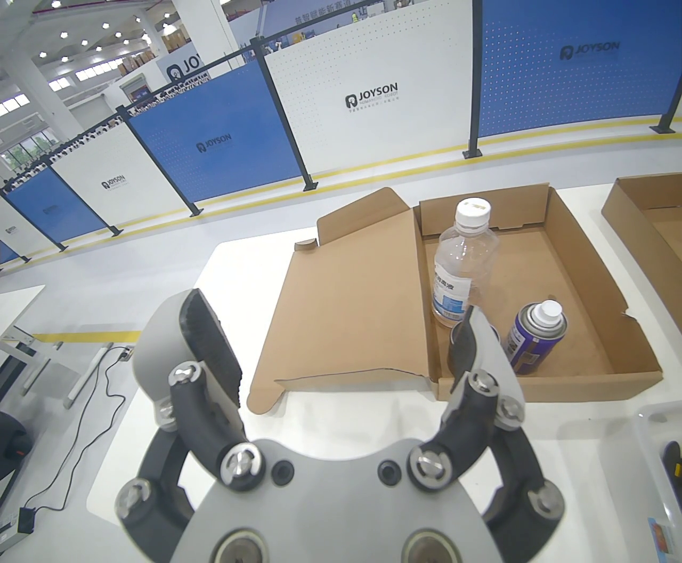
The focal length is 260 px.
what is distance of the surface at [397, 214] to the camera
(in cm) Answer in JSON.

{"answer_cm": 46}

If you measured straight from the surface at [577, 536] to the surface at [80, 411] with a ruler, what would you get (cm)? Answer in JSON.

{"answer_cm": 227}

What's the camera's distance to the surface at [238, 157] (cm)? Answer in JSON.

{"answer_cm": 240}

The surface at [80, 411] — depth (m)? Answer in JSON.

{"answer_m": 1.47}

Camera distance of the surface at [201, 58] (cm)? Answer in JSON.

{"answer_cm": 239}

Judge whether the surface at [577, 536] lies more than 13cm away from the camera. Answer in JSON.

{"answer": true}

